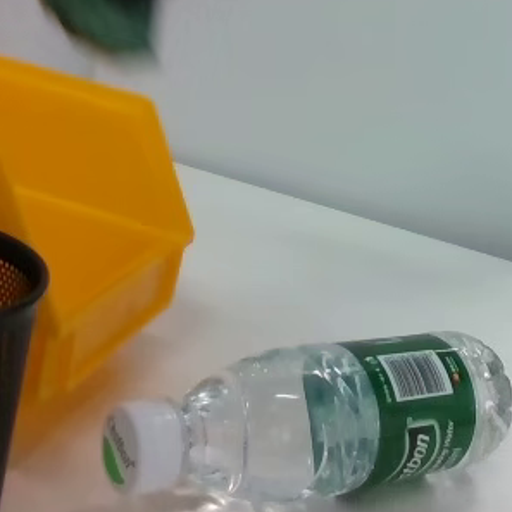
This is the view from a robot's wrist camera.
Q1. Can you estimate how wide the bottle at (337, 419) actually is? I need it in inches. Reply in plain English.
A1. The estimated width of the bottle at (337, 419) is 2.2in.

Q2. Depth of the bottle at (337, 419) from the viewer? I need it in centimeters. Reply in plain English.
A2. From where the picture was taken, the bottle at (337, 419) is about 40.1cm away.

